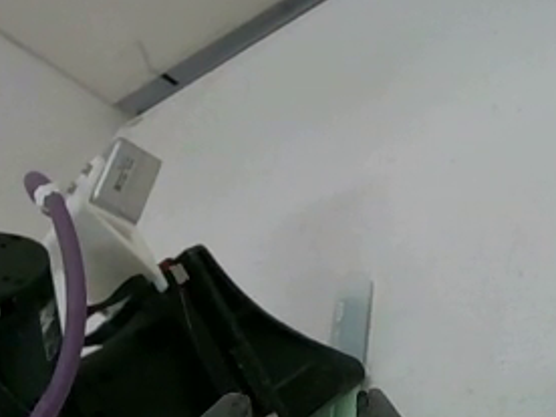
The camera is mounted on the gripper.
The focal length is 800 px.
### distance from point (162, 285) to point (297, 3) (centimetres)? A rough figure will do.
approximately 51cm

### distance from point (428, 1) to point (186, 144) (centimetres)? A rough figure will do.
approximately 31cm

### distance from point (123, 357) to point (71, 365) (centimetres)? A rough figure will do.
approximately 5cm

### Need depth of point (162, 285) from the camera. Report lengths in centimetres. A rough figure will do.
approximately 35cm

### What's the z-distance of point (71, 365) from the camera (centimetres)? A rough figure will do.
approximately 29cm

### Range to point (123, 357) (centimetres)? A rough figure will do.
approximately 33cm

